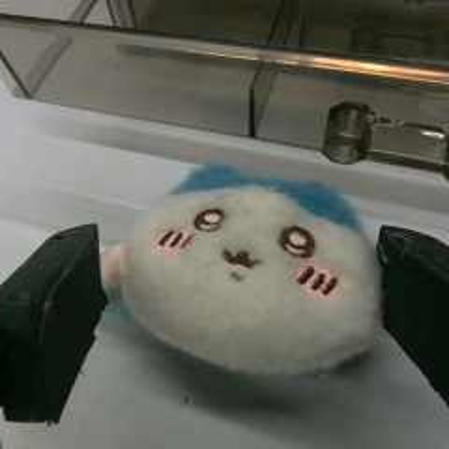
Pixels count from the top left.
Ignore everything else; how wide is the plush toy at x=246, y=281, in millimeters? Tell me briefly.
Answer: The physical width of the plush toy at x=246, y=281 comes out to 54 millimeters.
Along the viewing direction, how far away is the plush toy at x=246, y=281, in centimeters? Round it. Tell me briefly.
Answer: Measured from the camera, the plush toy at x=246, y=281 is 9 centimeters away.
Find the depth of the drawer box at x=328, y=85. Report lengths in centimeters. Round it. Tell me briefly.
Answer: The camera sees the drawer box at x=328, y=85 at a depth of 9 centimeters.
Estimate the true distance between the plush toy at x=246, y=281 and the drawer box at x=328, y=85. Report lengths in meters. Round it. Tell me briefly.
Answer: From the plush toy at x=246, y=281 to the drawer box at x=328, y=85 it is 0.05 meters.
